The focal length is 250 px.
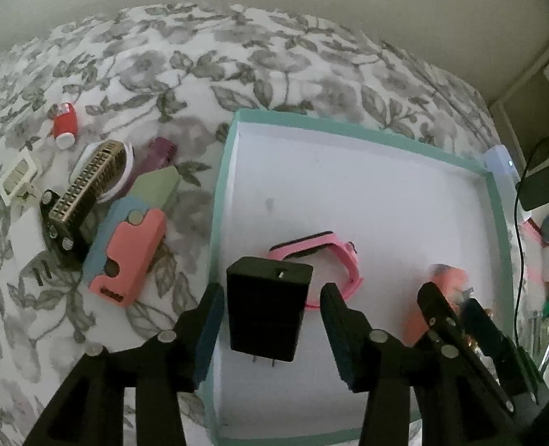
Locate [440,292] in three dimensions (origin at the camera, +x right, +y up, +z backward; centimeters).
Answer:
(11.0, -4.6, -13.5)

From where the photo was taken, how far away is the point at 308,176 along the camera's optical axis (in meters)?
0.20

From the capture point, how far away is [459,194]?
221mm

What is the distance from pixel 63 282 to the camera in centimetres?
14.2

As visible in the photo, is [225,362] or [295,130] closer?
[225,362]

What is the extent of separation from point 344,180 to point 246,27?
25.2cm

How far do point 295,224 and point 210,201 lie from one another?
0.214ft

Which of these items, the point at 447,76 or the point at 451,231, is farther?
the point at 447,76

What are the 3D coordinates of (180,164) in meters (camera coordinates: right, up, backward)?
(-0.074, 0.047, -0.186)

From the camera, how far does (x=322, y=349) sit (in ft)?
0.52

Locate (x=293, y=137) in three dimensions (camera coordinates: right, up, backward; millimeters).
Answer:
(15, 70, -198)

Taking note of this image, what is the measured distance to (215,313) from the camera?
0.10 m

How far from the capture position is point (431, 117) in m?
0.26

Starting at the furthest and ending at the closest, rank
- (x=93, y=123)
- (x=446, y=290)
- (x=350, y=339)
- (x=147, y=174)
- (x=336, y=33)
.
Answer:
(x=336, y=33), (x=93, y=123), (x=147, y=174), (x=446, y=290), (x=350, y=339)

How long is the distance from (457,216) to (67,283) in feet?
1.19

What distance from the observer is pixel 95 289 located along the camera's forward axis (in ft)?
0.41

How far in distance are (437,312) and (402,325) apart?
51 mm

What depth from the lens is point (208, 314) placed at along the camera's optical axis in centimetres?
9.1

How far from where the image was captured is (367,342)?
2.93 inches

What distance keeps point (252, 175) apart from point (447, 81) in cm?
40.1

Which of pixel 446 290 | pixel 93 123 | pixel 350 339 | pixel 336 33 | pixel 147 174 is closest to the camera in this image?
pixel 350 339

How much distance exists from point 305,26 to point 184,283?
363mm

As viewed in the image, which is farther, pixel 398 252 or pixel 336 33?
pixel 336 33
